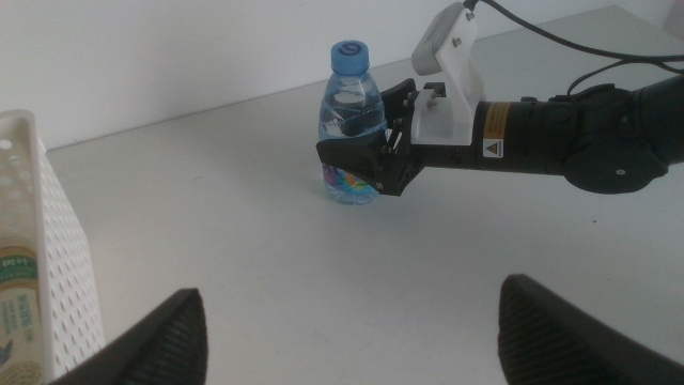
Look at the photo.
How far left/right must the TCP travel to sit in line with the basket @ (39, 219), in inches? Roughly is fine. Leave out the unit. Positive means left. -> 8
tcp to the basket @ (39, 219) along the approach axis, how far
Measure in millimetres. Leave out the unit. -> 184
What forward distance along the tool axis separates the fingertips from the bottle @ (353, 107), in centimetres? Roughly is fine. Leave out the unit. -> 31
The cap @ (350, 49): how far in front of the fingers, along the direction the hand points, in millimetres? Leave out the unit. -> 313
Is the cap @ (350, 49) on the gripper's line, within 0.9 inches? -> Nope
